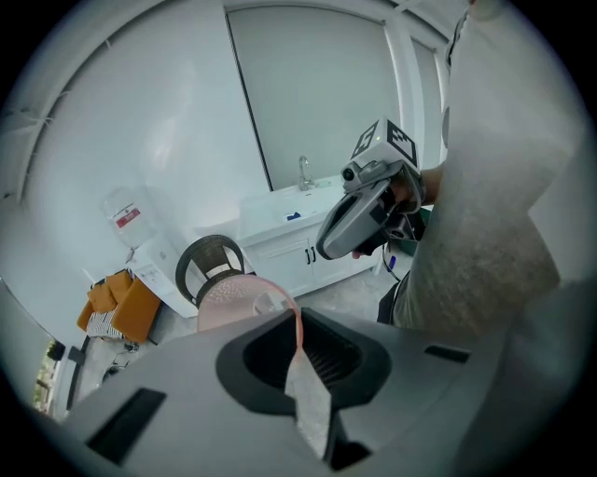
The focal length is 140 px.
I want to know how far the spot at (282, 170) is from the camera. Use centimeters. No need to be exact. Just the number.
101
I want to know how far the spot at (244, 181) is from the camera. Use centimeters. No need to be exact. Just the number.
94
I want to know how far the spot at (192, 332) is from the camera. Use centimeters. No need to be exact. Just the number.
102
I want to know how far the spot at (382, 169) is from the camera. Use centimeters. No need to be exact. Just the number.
13
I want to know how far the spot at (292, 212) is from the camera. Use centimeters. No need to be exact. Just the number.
95
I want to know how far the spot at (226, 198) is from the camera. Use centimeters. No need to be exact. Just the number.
97
